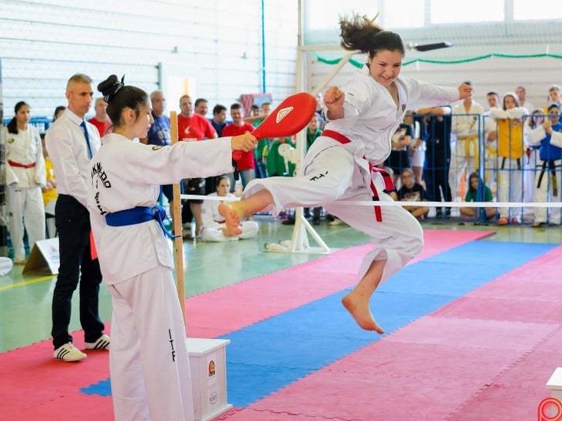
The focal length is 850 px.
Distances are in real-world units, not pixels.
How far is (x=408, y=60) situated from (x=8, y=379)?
1247 centimetres

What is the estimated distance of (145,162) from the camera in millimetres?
3471

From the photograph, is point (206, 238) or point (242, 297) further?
point (206, 238)

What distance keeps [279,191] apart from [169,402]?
1.03m

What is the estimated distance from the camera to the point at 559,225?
11.2 metres

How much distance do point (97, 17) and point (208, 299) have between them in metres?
6.15

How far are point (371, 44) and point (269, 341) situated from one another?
2.16 metres

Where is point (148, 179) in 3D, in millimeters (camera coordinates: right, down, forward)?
(-543, -126, 3499)

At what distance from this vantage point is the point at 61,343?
5177 millimetres

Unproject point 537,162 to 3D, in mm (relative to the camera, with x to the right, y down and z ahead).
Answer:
(3595, -679, 11886)

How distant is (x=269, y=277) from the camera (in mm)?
7871

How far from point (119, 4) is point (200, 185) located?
3.35 meters

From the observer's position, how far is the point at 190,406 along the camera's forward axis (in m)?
3.75

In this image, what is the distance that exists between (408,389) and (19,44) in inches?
299

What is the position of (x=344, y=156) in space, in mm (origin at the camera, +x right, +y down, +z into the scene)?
(310, -263, 4164)

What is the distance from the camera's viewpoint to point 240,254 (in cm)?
933

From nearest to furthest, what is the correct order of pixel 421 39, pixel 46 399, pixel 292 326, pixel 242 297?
pixel 46 399 → pixel 292 326 → pixel 242 297 → pixel 421 39

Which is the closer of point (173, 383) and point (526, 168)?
point (173, 383)

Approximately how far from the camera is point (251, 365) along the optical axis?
490 centimetres

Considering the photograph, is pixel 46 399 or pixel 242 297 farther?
pixel 242 297

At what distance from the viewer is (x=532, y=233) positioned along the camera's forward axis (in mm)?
10584

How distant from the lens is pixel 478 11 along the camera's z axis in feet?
52.3

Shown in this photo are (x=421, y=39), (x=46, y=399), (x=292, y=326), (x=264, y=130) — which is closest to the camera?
(x=264, y=130)
